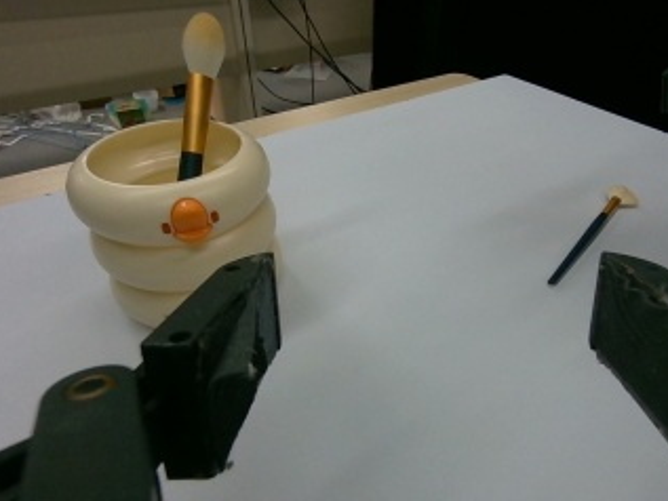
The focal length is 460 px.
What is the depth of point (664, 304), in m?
0.077
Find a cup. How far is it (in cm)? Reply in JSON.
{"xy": [171, 228], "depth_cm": 21.8}
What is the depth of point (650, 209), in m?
0.409
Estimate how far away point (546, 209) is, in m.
0.401
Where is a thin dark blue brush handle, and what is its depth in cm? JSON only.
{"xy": [591, 232], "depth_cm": 37.1}
